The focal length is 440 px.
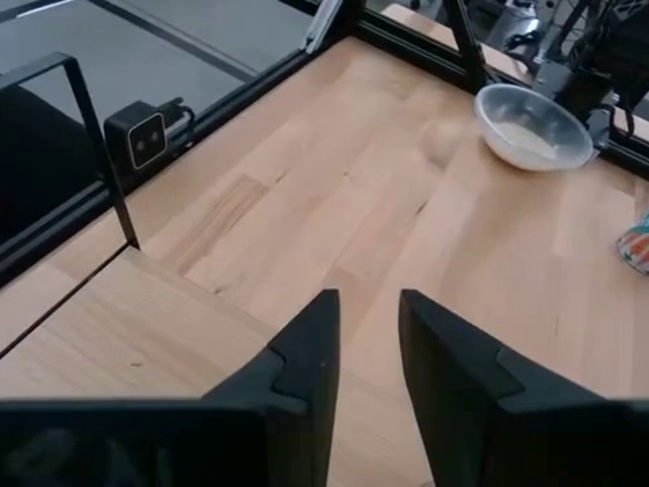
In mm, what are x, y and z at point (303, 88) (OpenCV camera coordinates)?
(-27, -200, 566)

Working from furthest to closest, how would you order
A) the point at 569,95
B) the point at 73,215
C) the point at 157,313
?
the point at 569,95 > the point at 73,215 > the point at 157,313

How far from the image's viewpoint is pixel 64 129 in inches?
24.32

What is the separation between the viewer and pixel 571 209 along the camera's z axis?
1.727ft

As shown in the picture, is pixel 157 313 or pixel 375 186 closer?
pixel 157 313

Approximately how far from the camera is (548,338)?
1.301 ft

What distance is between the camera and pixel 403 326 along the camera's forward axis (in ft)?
0.352

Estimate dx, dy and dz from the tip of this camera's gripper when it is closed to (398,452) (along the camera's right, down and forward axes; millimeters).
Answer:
(33, 107, 152)

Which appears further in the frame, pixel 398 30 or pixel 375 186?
pixel 398 30

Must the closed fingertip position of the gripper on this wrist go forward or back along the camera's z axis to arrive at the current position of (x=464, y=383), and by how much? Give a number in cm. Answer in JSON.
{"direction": "back", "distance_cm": 3.9}

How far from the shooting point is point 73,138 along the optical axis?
611 mm

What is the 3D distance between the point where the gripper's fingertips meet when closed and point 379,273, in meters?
0.295

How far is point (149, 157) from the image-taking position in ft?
1.325

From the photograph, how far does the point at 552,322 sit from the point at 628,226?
220mm

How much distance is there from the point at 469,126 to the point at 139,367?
510 millimetres

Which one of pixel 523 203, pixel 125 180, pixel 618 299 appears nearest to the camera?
pixel 125 180

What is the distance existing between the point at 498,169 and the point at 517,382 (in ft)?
1.734

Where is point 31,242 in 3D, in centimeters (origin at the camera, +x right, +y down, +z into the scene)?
(-22.9, -0.1, 34.1)

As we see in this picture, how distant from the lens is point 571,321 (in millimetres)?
415

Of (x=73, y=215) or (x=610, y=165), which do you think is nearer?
(x=73, y=215)

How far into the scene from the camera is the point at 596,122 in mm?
618

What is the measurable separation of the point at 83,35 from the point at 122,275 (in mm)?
2045

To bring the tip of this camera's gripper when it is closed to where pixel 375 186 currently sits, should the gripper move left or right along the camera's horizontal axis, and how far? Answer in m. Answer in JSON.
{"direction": "right", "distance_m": 0.044}

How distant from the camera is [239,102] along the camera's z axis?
515 millimetres

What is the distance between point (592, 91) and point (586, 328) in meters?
0.353

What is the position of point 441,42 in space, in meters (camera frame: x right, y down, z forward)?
(0.182, -0.313, 0.677)

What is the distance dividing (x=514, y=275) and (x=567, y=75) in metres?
0.342
